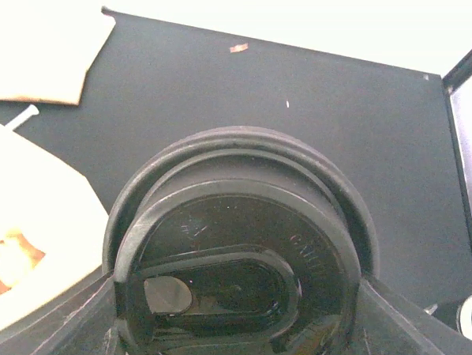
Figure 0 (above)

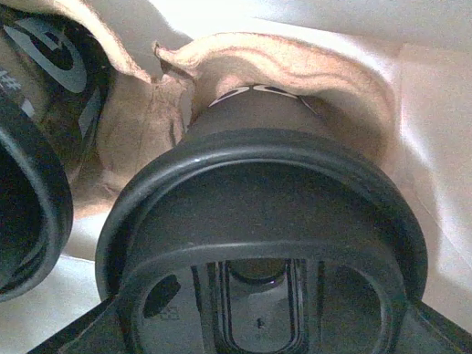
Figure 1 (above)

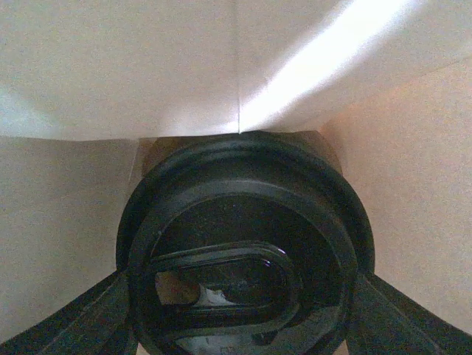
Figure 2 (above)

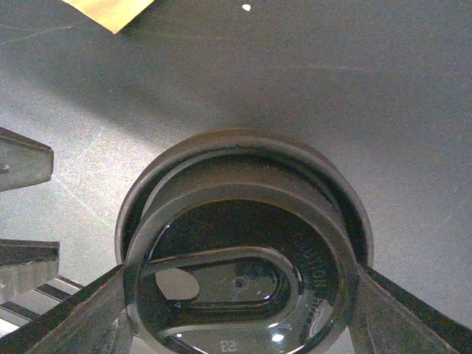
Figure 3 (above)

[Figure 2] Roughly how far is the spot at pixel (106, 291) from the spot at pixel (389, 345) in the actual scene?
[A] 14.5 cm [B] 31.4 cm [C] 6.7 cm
C

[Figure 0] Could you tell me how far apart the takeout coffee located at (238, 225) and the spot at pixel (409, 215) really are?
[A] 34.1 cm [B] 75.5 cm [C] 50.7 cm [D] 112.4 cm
C

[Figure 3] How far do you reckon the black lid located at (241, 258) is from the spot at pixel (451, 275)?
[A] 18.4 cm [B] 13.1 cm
A

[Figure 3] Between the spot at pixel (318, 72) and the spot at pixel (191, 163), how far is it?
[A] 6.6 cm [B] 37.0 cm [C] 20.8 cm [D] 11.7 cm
D

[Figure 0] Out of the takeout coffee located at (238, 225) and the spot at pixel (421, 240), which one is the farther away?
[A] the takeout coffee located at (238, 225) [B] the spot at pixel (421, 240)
B

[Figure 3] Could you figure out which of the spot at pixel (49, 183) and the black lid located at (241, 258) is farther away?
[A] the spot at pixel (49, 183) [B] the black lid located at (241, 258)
A

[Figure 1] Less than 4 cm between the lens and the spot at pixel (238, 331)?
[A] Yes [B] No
B

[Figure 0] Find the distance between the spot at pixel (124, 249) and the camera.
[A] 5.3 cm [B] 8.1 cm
B

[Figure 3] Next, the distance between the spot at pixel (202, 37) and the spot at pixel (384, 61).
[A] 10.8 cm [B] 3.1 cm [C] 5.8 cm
A

